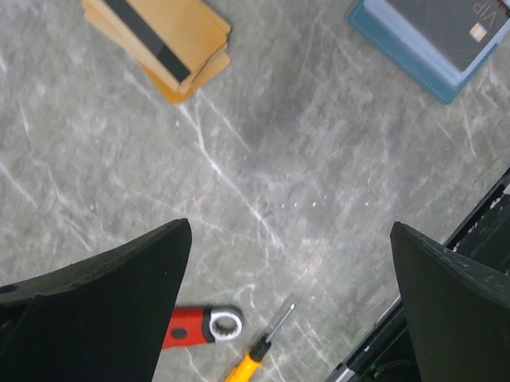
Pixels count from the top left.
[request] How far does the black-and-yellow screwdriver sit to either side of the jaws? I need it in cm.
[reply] 4.5 to the left
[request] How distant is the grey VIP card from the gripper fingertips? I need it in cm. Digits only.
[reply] 20.8
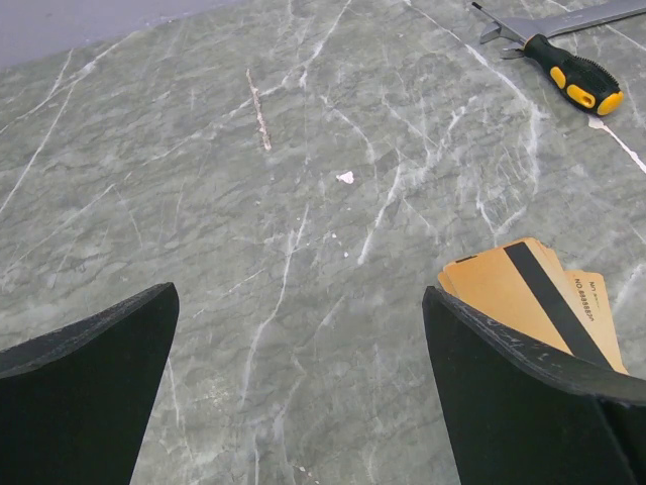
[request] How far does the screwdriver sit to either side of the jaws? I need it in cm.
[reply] 18.7 to the right
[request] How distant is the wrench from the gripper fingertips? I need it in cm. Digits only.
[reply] 36.2
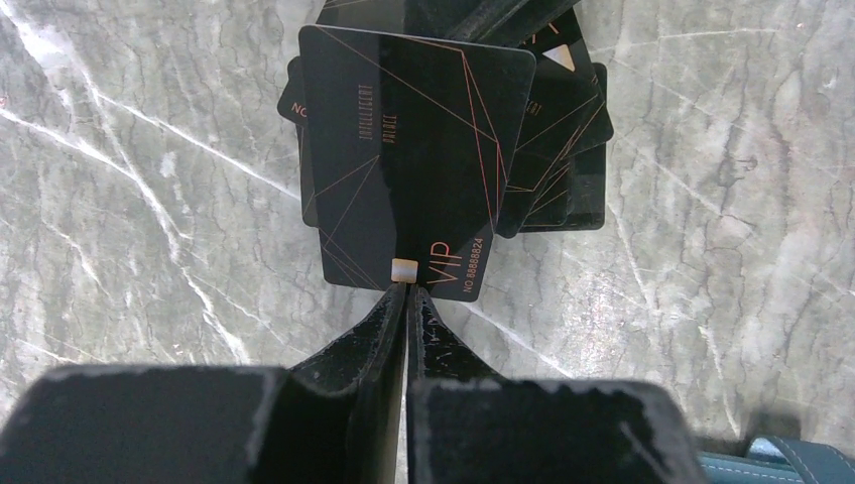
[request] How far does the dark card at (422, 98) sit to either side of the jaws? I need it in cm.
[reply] 0.5 to the right
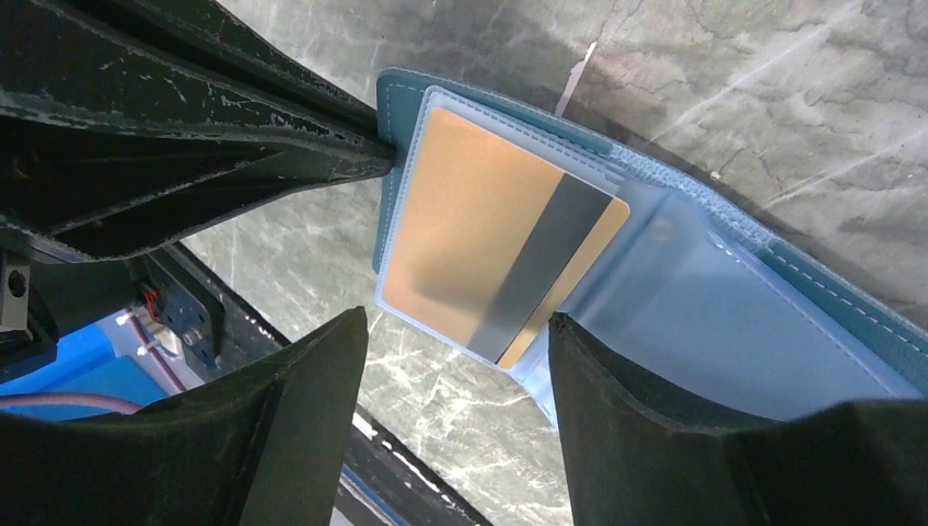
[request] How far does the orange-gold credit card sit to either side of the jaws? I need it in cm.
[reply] 1.5 to the right
